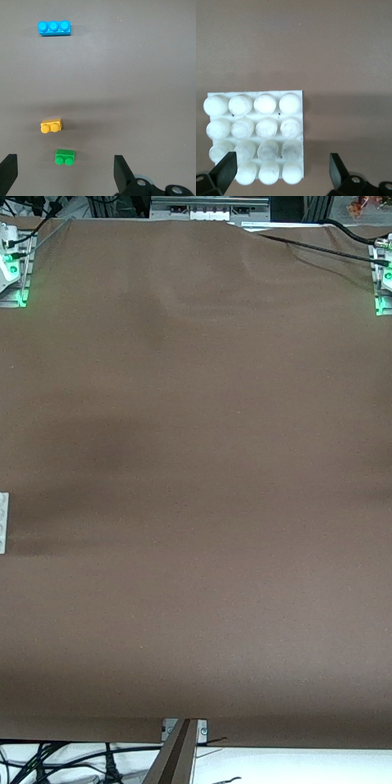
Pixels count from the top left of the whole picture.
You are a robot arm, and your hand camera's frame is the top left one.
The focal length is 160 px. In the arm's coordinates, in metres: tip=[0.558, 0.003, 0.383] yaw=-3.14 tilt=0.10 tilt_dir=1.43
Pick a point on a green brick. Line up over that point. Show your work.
Green brick: pixel (65, 157)
Going straight down, the gripper lands at: (75, 93)
Offset right in the image: about -0.037 m
Offset up in the image: about -0.204 m
Image right, in the arm's axes = (cos(yaw), sin(yaw)) = (cos(-3.14), sin(-3.14)) = (-1.000, -0.002)
Image up, in the arm's axes = (-sin(yaw), cos(yaw)) = (0.002, -1.000)
Move = offset right * image right + offset up * image up = -0.037 * (-1.000, -0.002) + (-0.204) * (0.002, -1.000) = (0.037, 0.204) m
New position = tip + move = (0.558, 0.003) + (0.037, 0.204) = (0.595, 0.207) m
Length of the move = sqrt(0.037^2 + 0.204^2) = 0.207 m
Lined up before the move (within 0.02 m)? 0.207 >= 0.02, so no
